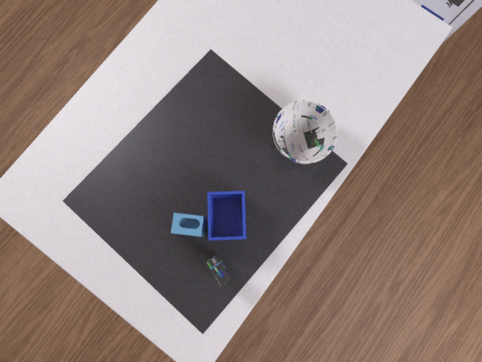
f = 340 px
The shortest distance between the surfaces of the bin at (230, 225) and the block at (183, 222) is 0.3 in.
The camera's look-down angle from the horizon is 81 deg.
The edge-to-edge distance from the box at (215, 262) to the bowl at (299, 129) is 9.5 in.
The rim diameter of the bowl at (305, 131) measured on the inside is 5.0 in.
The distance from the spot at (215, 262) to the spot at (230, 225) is 4.5 in.
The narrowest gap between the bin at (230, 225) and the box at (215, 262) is 1.1 in.
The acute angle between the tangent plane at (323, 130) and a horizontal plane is 55 deg.
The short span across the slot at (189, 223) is 0.8 in.
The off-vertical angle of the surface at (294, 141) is 90 deg.
